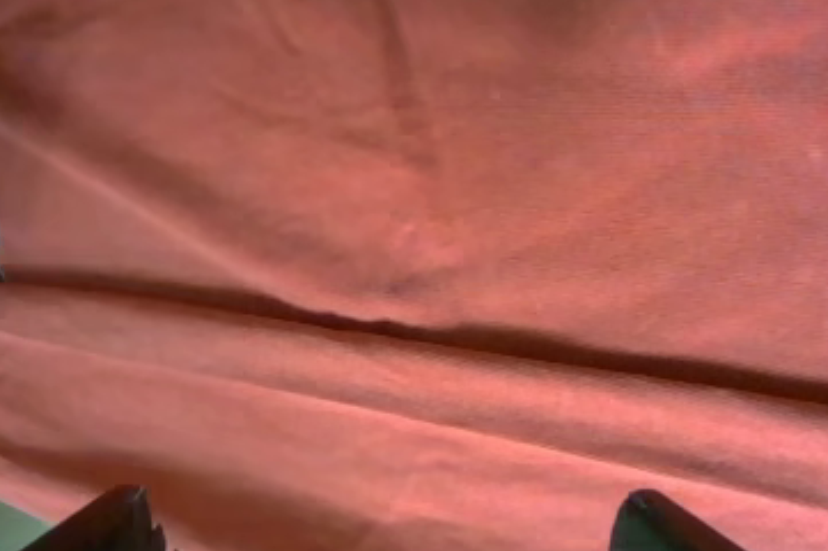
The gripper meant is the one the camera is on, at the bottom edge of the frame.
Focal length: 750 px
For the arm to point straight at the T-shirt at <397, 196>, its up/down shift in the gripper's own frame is 0.1 inches up.
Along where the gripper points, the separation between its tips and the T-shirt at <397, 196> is 4.5 inches.
